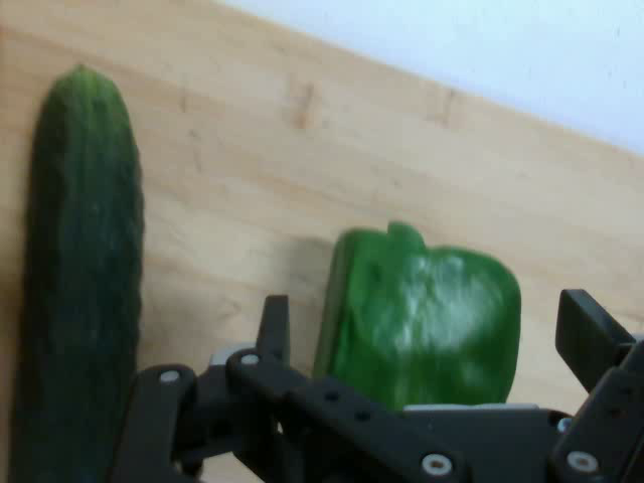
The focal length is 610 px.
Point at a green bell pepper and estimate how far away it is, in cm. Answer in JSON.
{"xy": [423, 323], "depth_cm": 18.7}
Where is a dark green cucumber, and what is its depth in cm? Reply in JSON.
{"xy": [82, 272], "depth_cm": 20.9}
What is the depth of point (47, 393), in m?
0.204
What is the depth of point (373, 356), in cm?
18.4
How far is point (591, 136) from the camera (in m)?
0.294
